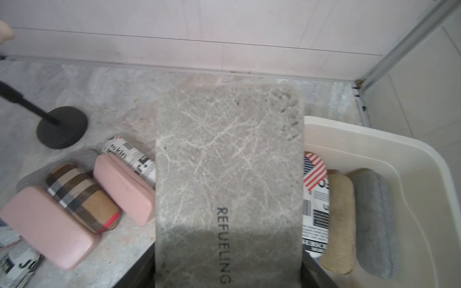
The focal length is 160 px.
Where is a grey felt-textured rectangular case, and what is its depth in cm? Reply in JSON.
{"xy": [229, 140], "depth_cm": 6.6}
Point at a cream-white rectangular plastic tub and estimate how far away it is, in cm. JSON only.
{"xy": [351, 147], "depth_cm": 26.9}
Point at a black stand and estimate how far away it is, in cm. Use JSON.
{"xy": [61, 128], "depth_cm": 42.3}
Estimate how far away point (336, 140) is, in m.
0.265
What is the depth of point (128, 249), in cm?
33.9
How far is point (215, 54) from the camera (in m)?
0.474
